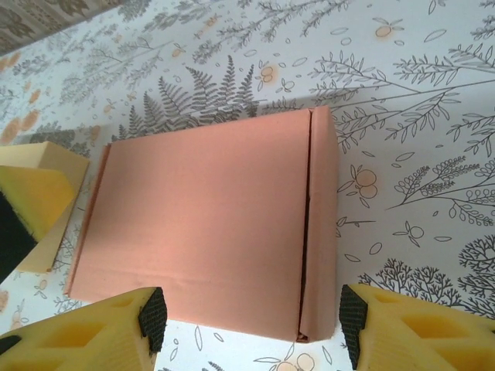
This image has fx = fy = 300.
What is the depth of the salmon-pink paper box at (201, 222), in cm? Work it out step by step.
Real span ~ 10.1 cm
Endpoints: (200, 323), (202, 126)
Span in pixels = sqrt((202 - 200)**2 + (323 - 126)**2) = 197 px
Depth = focal length * real span / span in pixels = 300 * 10.1 / 197 = 15.4 cm
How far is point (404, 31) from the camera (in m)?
0.181
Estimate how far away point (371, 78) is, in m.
0.181
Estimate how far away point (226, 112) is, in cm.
22.5
